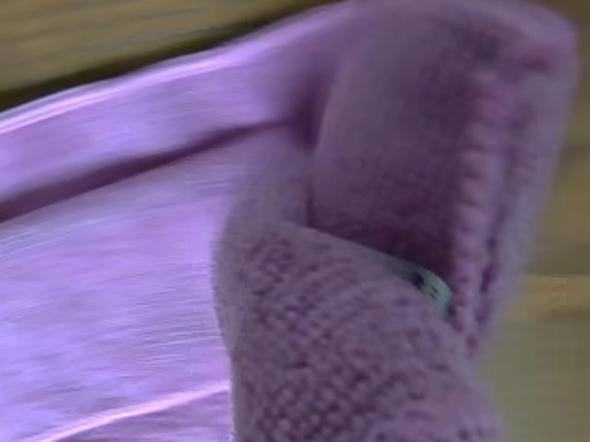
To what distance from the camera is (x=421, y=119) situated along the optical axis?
151 mm

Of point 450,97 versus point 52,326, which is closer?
point 450,97

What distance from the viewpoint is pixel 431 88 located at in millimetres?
151

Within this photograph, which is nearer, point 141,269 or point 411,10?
point 411,10

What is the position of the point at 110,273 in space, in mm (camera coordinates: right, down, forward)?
(-56, 16, 179)

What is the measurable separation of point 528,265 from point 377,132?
62mm

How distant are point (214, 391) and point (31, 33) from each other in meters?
0.118

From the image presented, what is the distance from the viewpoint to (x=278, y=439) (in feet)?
0.244

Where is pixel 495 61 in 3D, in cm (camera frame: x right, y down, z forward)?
(5.1, -4.0, 15.0)

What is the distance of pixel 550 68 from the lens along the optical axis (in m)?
0.153

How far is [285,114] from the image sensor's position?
0.165 meters

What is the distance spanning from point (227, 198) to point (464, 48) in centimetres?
7.5

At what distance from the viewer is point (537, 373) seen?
0.595ft

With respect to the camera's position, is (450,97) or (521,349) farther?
(521,349)

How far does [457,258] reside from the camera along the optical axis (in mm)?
157

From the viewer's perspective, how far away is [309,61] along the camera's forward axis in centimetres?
15.9

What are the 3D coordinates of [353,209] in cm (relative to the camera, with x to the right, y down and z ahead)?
(1.5, -0.3, 15.3)

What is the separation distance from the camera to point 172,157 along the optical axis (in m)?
0.171

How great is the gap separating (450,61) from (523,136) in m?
0.028

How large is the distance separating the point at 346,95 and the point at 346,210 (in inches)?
1.19
